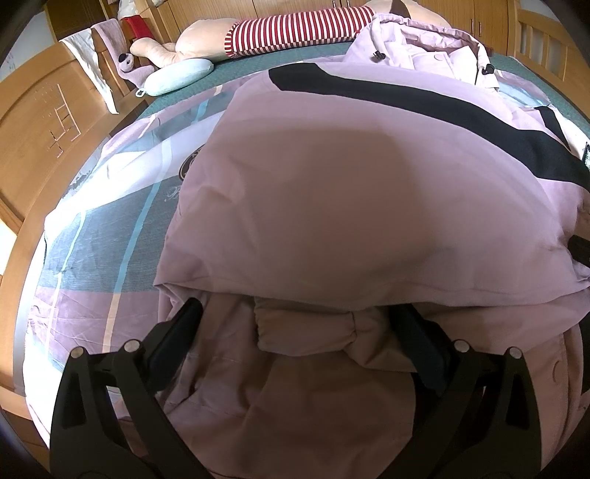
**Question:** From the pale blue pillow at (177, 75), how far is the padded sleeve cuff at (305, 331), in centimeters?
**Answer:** 84.0 cm

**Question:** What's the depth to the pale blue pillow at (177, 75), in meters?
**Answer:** 0.543 m

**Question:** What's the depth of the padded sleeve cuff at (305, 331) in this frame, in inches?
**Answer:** 3.6 in

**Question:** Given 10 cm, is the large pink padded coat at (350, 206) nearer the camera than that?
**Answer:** yes

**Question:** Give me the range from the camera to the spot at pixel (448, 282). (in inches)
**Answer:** 3.0 in

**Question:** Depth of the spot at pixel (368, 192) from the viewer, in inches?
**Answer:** 3.2 in

